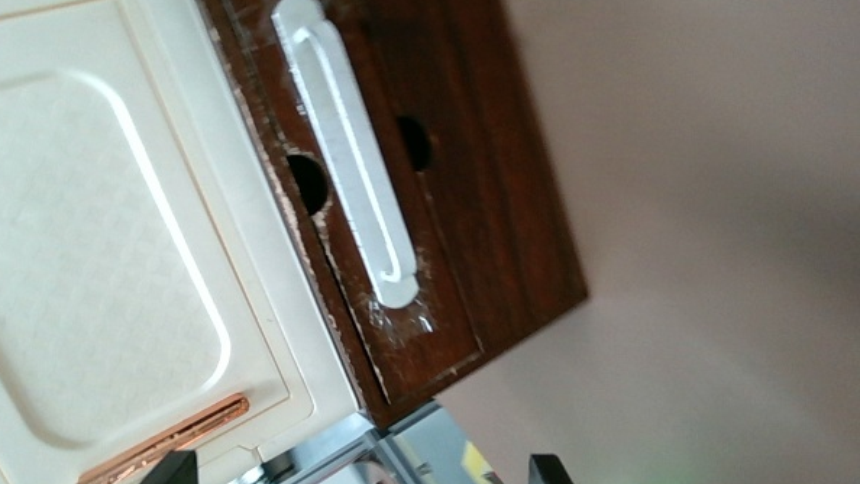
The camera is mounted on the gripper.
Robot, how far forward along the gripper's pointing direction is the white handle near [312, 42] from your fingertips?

approximately 20.0 cm

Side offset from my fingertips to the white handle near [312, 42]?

left 4.0 cm

